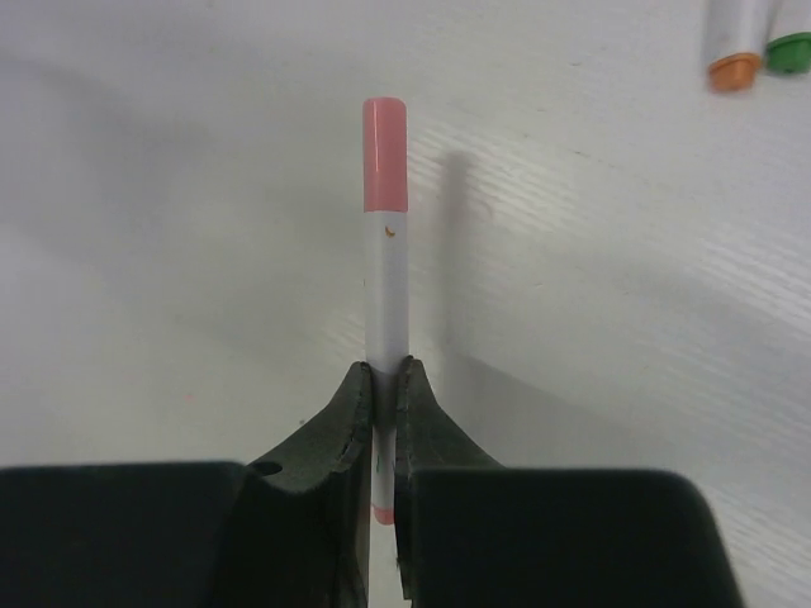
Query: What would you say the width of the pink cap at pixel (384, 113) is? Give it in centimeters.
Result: 1.1
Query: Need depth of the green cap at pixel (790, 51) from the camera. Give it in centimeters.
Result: 13.3
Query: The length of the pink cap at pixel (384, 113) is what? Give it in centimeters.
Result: 3.0
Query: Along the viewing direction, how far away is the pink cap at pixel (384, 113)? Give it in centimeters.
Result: 13.5
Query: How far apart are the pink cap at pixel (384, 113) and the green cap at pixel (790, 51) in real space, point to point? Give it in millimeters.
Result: 110
